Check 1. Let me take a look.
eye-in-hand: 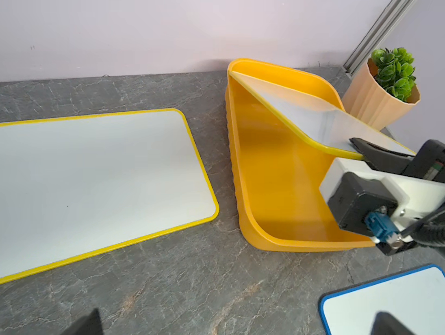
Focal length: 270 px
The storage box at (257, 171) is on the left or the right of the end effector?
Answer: right
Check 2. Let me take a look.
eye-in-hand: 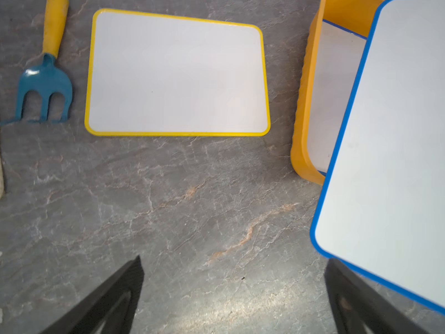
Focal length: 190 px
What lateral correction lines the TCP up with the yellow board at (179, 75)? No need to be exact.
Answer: left: 3 inches
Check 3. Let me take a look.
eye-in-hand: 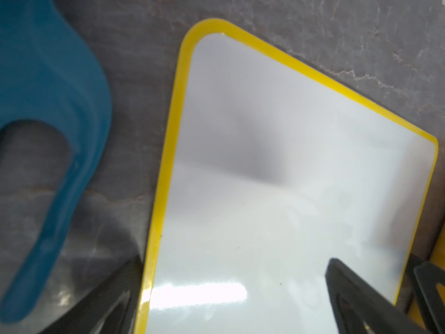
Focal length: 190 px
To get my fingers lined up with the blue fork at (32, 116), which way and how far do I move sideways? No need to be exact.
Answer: left: 3 inches
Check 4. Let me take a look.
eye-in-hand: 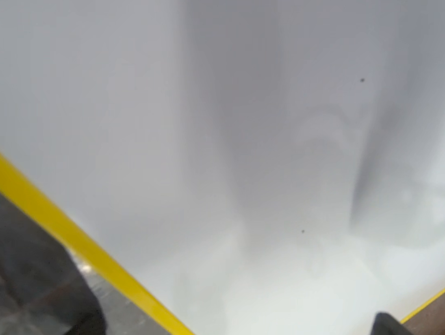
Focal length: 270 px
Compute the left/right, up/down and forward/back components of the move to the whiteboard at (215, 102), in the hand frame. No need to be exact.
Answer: left: 0 inches / up: 3 inches / forward: 0 inches
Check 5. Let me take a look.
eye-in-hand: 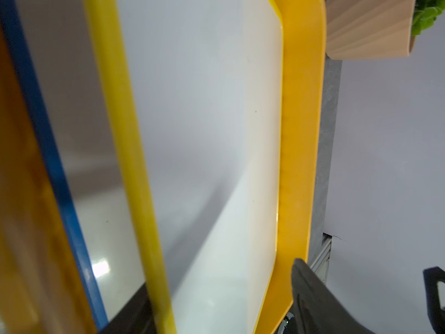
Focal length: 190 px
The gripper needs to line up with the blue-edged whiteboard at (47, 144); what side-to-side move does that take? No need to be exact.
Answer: left: 4 inches
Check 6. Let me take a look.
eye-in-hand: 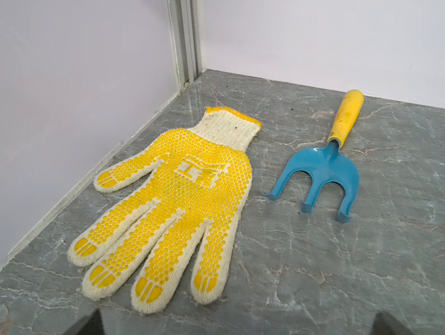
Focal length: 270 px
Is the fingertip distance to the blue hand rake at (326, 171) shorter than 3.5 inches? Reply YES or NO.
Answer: NO
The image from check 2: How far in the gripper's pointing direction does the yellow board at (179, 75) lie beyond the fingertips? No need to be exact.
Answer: 12 inches
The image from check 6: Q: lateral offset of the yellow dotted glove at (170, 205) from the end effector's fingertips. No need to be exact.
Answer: left: 2 inches
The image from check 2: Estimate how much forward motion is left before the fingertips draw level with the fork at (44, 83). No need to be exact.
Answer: 9 inches
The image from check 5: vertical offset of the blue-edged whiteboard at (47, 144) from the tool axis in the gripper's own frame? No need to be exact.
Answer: up: 2 inches
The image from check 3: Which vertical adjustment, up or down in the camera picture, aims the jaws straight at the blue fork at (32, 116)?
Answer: up
